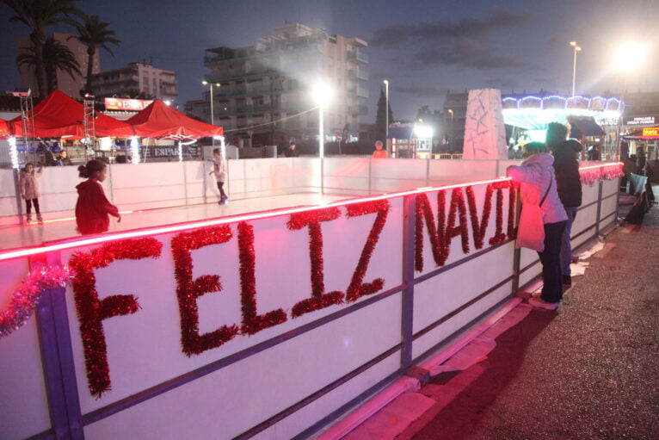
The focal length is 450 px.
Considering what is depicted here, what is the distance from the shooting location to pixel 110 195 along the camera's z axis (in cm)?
1439

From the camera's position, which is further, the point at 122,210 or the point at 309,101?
the point at 309,101

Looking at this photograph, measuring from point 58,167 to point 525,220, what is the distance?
13.3m

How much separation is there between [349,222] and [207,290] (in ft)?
3.87

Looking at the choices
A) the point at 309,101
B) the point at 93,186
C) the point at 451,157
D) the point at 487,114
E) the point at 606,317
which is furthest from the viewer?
the point at 309,101

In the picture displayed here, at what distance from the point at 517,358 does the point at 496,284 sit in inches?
48.7

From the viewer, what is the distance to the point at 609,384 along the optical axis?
145 inches

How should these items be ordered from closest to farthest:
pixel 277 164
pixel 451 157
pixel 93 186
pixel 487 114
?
pixel 93 186, pixel 487 114, pixel 277 164, pixel 451 157

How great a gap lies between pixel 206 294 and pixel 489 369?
280cm

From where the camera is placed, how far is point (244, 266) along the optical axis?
2.46m

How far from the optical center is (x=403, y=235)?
3.67 meters

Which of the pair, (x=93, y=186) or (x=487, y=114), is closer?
(x=93, y=186)

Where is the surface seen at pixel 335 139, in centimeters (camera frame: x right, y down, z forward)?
(69, -1005, 5631)

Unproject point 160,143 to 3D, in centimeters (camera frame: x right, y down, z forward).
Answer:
(-1635, -741, 4384)

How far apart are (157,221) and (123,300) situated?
1139 centimetres

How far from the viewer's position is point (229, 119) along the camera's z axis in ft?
204

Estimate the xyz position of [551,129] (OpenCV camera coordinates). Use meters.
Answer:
(2.85, -1.16, 5.84)

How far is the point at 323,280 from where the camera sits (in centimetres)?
296

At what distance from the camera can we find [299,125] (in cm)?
5550

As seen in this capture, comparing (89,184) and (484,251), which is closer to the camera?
(484,251)

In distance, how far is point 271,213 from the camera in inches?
102

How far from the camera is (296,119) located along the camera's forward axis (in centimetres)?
5569

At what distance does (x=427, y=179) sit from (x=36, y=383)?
15650mm
